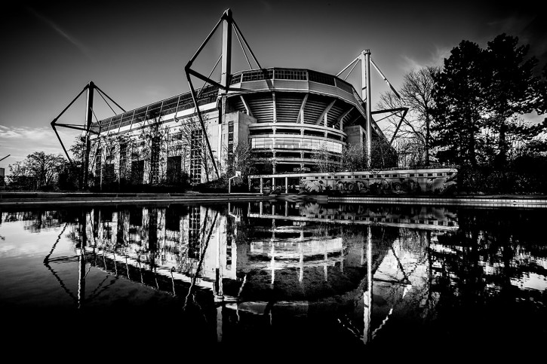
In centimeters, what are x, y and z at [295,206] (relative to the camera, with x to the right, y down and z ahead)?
(134, 153, 1572)

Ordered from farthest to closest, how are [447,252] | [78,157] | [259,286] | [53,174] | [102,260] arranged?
[53,174], [78,157], [447,252], [102,260], [259,286]

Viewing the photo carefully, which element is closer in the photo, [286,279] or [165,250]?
[286,279]

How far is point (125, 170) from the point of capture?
38312mm

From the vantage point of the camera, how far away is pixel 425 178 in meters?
22.6

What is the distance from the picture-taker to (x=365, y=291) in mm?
2203

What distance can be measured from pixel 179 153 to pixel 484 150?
3973 centimetres

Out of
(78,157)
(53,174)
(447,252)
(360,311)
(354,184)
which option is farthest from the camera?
(53,174)

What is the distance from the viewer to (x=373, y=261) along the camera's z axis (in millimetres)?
3201

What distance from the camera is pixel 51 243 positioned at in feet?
13.9

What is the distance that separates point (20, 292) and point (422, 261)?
13.4 feet

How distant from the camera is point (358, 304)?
195 cm

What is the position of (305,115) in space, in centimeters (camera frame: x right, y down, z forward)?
(686, -1438, 5559)

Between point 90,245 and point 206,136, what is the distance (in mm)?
32004

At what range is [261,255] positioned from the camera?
143 inches

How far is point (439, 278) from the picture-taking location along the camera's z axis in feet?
8.42

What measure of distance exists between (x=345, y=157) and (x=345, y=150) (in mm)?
5674

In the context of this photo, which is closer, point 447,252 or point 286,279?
point 286,279

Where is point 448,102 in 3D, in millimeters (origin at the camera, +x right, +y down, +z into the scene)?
(15773, -7139, 23125)

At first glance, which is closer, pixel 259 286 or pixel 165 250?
pixel 259 286

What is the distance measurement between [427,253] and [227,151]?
4177 centimetres

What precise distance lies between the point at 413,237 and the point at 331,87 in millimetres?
53075

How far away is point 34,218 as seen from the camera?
26.0 feet
